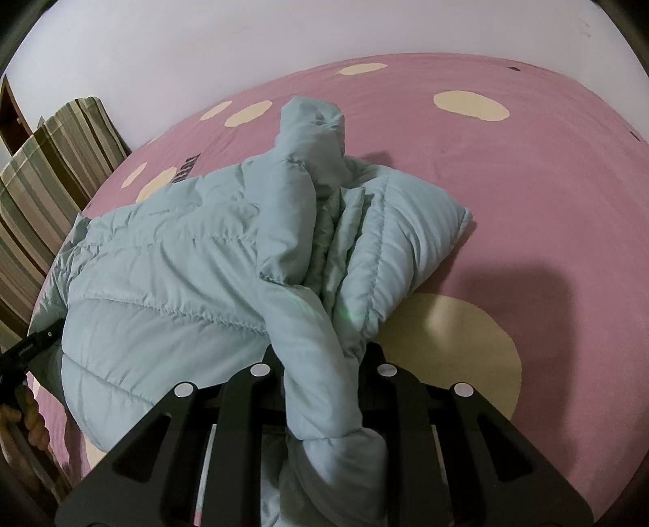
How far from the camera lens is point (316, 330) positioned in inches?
3.14

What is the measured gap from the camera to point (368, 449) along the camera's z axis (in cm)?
5.7

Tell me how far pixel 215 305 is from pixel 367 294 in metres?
0.087

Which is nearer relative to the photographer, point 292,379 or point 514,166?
point 292,379

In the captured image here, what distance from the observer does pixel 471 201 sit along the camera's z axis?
0.156m

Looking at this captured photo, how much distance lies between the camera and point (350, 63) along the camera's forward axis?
1.450ft

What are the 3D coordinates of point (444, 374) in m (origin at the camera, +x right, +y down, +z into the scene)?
(0.060, 0.052, 0.106)

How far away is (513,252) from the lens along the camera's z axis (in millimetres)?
126

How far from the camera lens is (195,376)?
0.386 ft

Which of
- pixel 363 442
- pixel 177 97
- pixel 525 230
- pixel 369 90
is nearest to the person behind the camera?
pixel 363 442

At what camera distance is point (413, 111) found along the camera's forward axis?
24.2 cm

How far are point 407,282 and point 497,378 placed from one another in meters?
0.071

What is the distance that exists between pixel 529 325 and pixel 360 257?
0.341ft

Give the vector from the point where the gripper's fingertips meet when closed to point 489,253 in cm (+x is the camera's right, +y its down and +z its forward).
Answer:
(10.2, -4.6, 0.2)

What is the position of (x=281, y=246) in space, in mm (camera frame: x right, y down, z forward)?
(-17, -9, 99)

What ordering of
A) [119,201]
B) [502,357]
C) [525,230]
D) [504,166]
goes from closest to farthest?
[502,357]
[525,230]
[504,166]
[119,201]

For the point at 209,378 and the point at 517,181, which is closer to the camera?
the point at 209,378

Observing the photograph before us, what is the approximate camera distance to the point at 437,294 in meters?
0.129

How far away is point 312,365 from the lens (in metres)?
0.072

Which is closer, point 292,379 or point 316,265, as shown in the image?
point 292,379

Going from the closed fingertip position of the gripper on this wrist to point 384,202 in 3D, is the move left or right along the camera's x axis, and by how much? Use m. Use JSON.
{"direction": "right", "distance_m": 0.031}

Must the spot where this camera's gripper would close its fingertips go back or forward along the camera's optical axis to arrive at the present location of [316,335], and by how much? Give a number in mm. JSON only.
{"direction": "back", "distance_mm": 51}

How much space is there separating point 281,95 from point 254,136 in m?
0.175

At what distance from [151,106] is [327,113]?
40.09 inches

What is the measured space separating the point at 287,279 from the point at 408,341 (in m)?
0.072

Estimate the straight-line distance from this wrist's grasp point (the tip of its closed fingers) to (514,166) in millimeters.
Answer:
211

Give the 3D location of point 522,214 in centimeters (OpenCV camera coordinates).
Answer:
(14.2, -3.9, 13.5)
